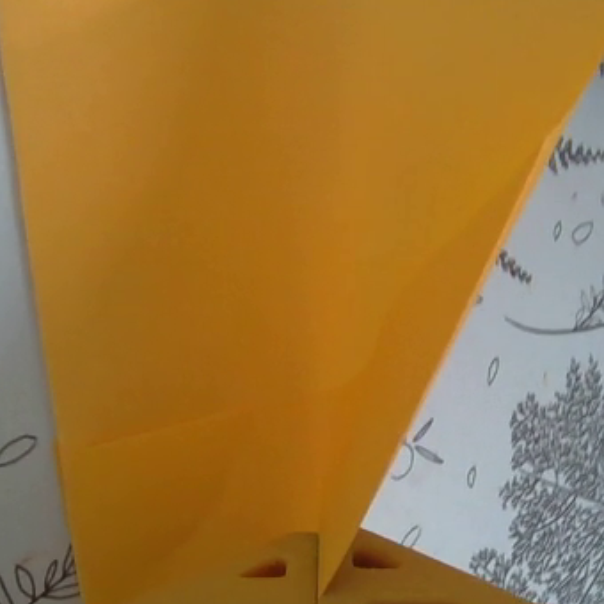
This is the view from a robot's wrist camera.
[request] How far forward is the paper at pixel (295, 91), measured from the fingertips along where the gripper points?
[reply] approximately 2 in
